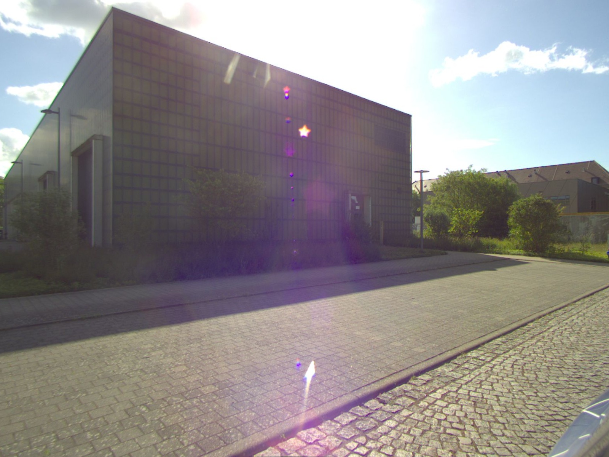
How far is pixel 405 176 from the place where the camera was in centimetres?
3031

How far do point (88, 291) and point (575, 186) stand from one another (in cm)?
7981

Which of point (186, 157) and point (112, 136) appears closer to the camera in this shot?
point (112, 136)

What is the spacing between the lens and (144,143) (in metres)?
16.5

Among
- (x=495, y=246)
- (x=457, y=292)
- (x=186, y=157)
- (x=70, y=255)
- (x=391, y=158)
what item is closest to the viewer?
(x=457, y=292)

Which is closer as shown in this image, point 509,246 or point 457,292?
point 457,292

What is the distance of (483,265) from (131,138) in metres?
15.2

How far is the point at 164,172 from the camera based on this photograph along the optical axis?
17053 millimetres

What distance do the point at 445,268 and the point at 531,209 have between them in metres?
9.84

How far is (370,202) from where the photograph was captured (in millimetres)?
26650

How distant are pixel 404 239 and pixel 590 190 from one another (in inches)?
2590

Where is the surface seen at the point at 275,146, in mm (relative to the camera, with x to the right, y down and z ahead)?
(-1662, -4512, 21409)

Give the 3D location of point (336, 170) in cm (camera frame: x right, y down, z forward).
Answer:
(210, -365, 2491)

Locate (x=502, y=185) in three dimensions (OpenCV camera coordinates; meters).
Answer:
(19.26, -4.03, 37.53)

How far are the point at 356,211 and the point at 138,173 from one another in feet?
49.0

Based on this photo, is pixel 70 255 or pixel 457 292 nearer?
pixel 457 292

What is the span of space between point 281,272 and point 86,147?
1265 cm

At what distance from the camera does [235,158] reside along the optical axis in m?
19.6

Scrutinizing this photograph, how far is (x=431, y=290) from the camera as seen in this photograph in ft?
29.7

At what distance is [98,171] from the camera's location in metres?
16.5

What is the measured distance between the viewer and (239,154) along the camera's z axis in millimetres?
19805

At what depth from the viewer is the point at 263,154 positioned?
823 inches

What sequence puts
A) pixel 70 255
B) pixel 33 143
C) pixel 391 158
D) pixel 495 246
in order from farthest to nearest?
1. pixel 33 143
2. pixel 391 158
3. pixel 495 246
4. pixel 70 255
